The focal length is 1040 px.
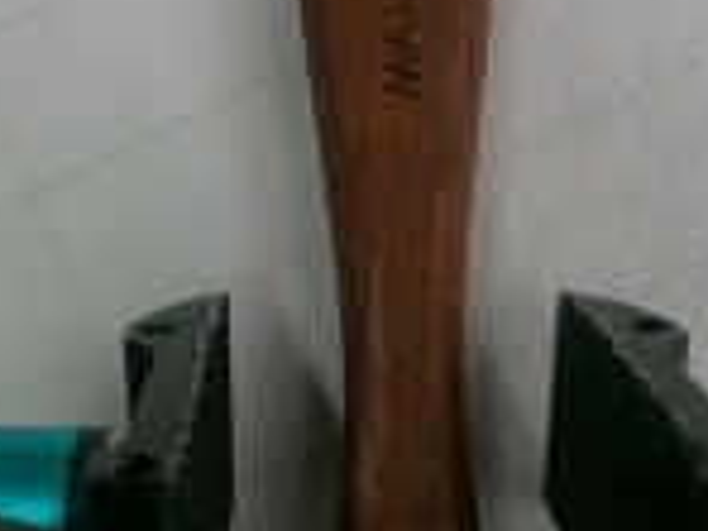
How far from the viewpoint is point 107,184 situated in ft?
0.383

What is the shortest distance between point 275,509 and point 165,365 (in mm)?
34

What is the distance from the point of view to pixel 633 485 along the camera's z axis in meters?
0.077

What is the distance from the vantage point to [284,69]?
11.9cm

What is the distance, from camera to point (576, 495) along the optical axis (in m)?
0.088

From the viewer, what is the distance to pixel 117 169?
0.117 metres

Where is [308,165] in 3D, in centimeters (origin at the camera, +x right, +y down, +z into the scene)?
(-0.5, -1.1, 11.7)

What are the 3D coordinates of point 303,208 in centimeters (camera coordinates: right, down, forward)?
(-0.6, -0.6, 11.6)

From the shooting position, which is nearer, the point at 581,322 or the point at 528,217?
the point at 581,322

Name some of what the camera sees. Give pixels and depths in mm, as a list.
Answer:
- wooden spoon [389,251]: 89 mm

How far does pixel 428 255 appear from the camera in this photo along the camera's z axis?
89 millimetres

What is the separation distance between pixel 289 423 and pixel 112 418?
0.019 meters

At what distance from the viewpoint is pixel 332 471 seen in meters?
0.112

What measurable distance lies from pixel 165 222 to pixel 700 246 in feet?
0.191

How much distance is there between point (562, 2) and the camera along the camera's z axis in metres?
0.120

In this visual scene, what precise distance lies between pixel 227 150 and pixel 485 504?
0.048 meters

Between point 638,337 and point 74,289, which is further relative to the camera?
point 74,289
